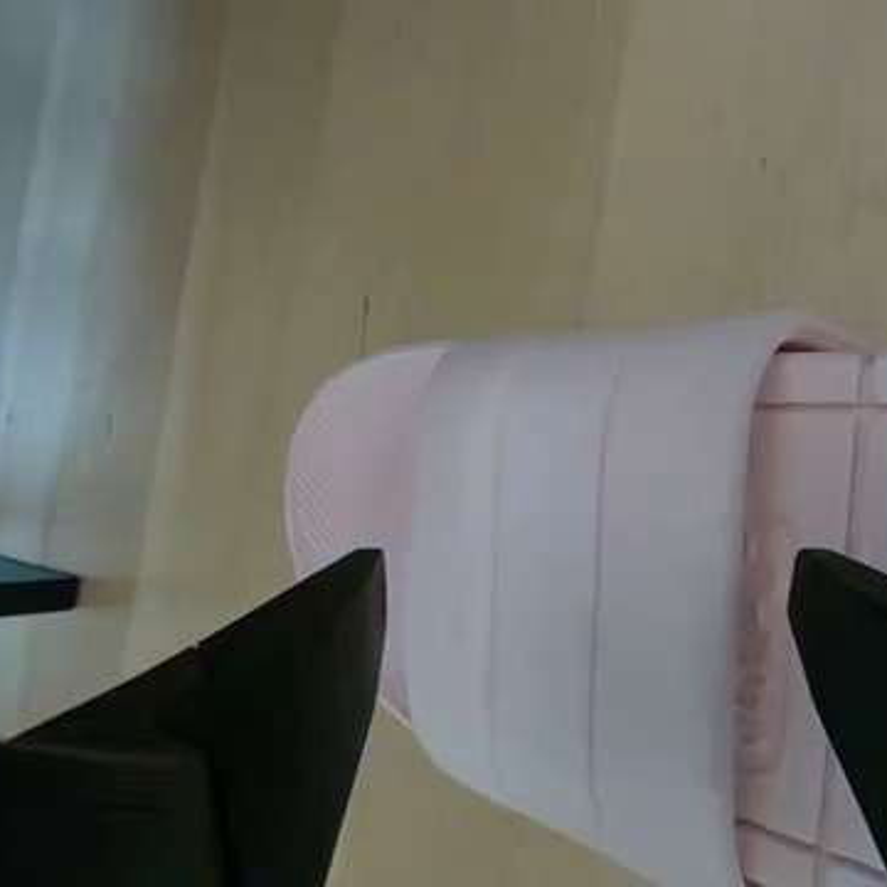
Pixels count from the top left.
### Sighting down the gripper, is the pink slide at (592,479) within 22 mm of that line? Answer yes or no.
Yes.

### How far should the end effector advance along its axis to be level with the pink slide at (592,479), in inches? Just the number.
1

